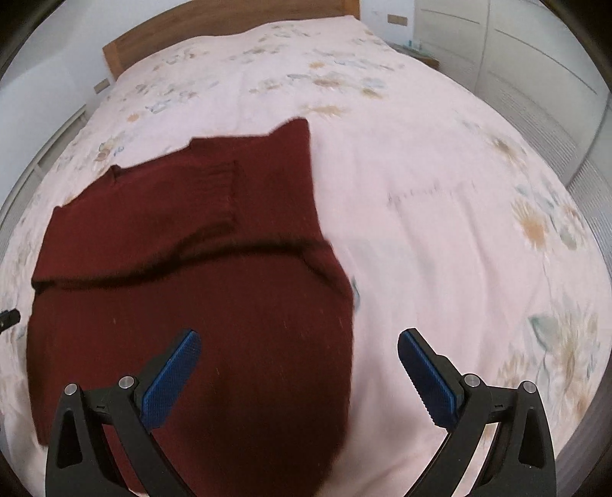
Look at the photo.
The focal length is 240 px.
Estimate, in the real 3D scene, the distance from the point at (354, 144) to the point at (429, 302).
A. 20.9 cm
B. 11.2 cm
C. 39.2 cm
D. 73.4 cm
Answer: A. 20.9 cm
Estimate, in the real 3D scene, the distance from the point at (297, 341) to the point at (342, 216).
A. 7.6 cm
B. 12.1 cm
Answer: B. 12.1 cm
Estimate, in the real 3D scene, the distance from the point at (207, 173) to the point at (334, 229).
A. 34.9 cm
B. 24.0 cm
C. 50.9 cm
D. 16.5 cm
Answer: D. 16.5 cm
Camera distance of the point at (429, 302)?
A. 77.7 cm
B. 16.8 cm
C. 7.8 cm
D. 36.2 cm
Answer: B. 16.8 cm
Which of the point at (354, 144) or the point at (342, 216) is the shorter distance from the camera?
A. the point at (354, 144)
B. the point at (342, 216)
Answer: B. the point at (342, 216)
